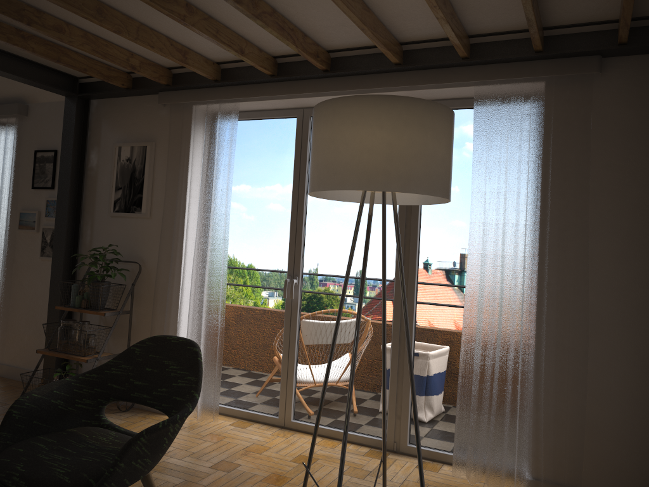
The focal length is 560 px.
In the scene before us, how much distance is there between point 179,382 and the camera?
2.34 meters

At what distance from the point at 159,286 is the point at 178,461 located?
131 cm

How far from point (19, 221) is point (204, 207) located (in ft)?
6.55

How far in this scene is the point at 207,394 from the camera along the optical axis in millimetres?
3842

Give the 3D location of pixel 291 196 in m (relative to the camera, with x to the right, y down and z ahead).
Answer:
(-0.23, -0.17, 4.01)

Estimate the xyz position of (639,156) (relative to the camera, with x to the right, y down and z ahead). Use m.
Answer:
(1.62, -0.33, 2.89)

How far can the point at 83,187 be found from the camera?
452 cm

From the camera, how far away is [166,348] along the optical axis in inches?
99.0

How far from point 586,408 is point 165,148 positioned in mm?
3259

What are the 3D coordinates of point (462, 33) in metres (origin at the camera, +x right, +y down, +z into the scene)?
(0.73, -0.99, 2.98)

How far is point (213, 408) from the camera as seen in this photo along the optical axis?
150 inches

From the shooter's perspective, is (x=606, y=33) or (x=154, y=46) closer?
(x=606, y=33)

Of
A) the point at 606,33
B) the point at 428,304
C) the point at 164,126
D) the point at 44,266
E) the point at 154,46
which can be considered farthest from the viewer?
the point at 44,266

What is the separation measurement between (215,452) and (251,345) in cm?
85

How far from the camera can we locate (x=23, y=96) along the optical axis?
4.88 metres

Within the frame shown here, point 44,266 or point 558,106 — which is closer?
point 558,106

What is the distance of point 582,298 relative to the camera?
2.91 m

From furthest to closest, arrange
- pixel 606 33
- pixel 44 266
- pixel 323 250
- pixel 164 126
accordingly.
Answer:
pixel 44 266
pixel 164 126
pixel 323 250
pixel 606 33

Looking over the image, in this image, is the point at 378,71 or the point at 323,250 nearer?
the point at 378,71

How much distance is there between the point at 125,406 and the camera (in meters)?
4.19

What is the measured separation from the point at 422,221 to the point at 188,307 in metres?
1.76

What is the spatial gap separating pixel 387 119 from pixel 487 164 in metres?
1.74

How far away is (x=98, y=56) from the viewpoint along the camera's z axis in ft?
11.5
